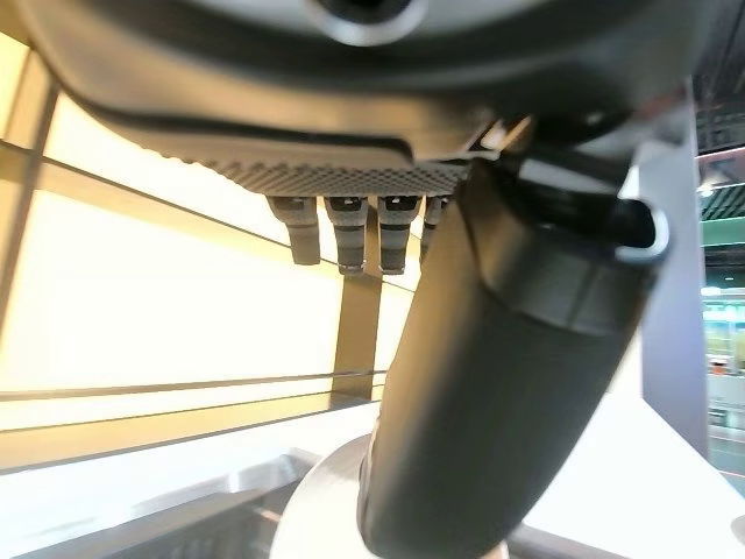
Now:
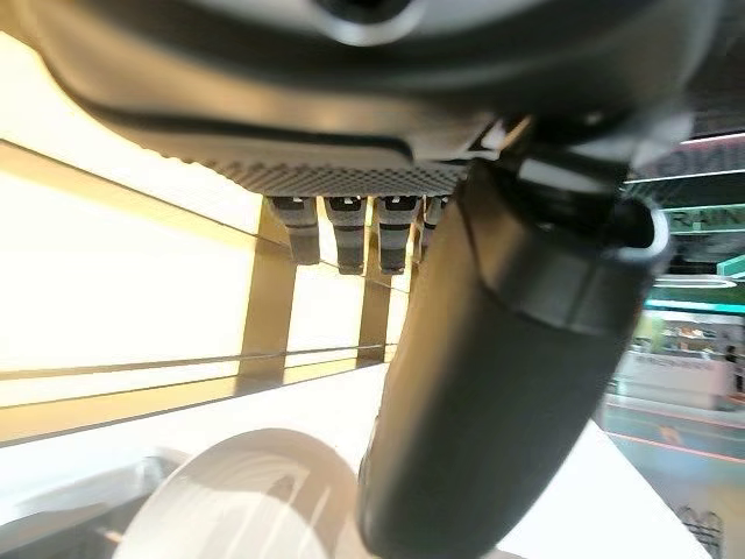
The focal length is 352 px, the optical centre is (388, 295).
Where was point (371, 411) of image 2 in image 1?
hidden
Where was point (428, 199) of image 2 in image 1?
on the gripper
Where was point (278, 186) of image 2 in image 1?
on the gripper
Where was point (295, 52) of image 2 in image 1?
on the gripper
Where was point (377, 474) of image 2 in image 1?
on the gripper
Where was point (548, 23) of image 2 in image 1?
on the gripper
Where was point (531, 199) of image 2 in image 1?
on the gripper
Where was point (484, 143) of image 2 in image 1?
on the gripper
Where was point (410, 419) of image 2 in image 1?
on the gripper
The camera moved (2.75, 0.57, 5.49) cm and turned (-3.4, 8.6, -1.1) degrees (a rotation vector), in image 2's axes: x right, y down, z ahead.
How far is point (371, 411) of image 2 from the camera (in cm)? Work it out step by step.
In image 1: hidden, so can't triangulate
Depth ≈ 52.3 cm
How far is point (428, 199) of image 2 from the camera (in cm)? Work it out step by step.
In image 1: it moves with the camera, so can't triangulate
Depth ≈ 12.9 cm
